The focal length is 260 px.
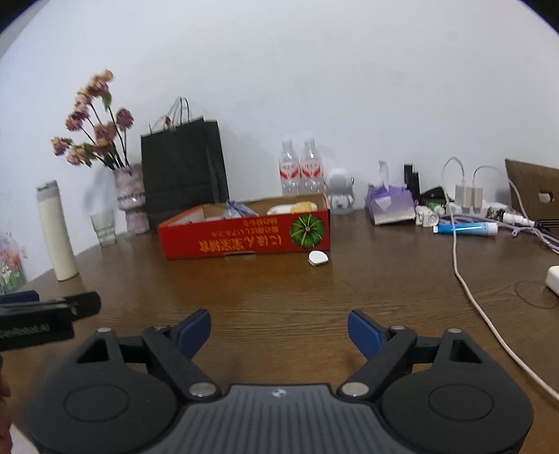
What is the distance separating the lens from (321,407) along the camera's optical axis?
0.050 meters

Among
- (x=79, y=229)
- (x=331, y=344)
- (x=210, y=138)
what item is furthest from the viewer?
(x=79, y=229)

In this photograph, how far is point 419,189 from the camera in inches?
25.73

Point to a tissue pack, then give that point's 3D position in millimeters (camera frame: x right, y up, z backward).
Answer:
(390,206), at (242, 100, -531)

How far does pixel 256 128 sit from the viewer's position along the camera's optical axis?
0.734 m

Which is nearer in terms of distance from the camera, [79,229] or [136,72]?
[136,72]

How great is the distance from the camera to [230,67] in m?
0.669

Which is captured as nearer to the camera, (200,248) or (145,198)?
(200,248)

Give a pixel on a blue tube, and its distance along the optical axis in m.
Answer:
(465, 229), 0.432 m

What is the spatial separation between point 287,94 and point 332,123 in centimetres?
16.6

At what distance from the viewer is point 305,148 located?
27.83 inches

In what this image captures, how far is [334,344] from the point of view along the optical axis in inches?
8.47

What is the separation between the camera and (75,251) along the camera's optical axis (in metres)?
1.018

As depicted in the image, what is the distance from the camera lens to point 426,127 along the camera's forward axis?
65.1cm

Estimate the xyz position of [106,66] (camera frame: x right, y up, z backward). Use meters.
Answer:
(-0.722, 0.771, -0.689)

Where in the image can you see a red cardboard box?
[245,236]

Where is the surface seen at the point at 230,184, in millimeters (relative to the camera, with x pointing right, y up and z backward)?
(-161, 216, -808)

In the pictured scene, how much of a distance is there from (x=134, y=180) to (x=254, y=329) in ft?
2.386

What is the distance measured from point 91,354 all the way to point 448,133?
930 mm

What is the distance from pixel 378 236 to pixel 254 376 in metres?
0.386
